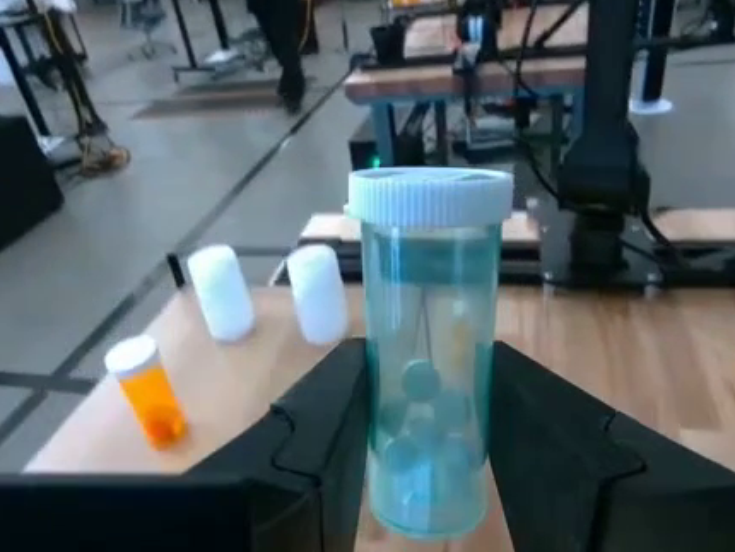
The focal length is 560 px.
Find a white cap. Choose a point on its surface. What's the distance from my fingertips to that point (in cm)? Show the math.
Where the fingertips would meet: pixel (434, 368), depth: about 11.0 cm
White cap: pixel (416, 197), depth: about 8.4 cm
Ahead = object depth - fingertip depth = 8.4 - 11.0 = -2.6 cm
Right of the fingertips: about -0.5 cm
Down from the fingertips: about -3.0 cm
Straight-line distance = sqrt(ahead^2 + right^2 + down^2) = sqrt((-2.6)^2 + (-0.5)^2 + (-3.0)^2) = 4.0 cm
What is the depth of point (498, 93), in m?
1.511
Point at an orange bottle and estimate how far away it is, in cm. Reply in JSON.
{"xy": [134, 366], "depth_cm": 28.2}
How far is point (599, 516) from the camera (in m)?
0.062
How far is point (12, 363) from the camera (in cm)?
202.2
